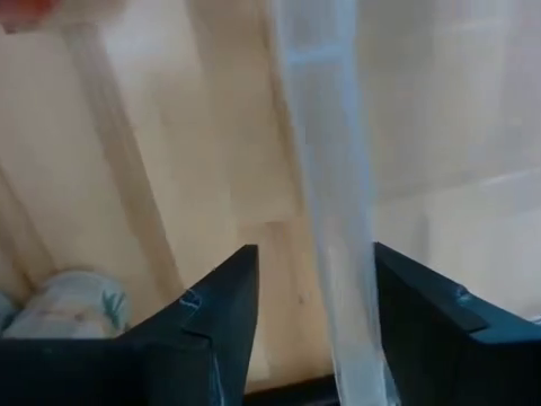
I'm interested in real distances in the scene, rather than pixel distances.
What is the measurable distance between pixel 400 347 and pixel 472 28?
0.196 metres

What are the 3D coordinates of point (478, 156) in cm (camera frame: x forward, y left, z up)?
(23.6, -13.8, 3.1)

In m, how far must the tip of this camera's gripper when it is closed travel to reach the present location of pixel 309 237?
0.141

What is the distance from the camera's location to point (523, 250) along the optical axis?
27.2 centimetres

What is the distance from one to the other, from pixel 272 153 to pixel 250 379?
0.187m

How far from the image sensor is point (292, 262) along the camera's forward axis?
254mm

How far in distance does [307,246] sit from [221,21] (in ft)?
0.482

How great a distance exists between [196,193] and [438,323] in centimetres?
17.6

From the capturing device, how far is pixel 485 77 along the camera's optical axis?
0.214m

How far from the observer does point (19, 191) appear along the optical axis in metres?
0.213

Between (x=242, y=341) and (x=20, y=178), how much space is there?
0.191 m

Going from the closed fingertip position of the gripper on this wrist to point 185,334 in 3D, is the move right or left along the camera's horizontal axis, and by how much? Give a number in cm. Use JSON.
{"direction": "left", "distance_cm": 2.9}

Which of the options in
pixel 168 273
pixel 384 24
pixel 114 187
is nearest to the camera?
pixel 384 24

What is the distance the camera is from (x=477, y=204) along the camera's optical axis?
251 mm

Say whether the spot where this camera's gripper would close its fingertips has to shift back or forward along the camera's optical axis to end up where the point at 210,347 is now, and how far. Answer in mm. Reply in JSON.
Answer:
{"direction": "back", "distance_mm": 50}

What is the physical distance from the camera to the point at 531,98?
223 mm

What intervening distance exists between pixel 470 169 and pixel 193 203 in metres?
0.183

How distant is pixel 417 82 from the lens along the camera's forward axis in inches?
8.36

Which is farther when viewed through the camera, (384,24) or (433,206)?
(433,206)

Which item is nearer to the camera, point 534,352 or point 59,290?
point 534,352

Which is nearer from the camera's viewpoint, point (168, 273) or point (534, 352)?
point (534, 352)

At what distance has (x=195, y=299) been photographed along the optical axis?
7.3cm

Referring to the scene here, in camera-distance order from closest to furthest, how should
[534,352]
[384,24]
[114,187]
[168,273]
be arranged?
[534,352], [384,24], [114,187], [168,273]

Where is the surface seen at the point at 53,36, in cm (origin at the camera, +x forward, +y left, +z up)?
(18.4, 10.7, 8.2)

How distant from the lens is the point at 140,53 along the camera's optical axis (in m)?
0.191

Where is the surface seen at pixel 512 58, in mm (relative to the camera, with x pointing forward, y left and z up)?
(211, -145, 87)

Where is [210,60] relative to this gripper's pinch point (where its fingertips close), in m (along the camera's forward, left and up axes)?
(0.088, 0.047, 0.095)
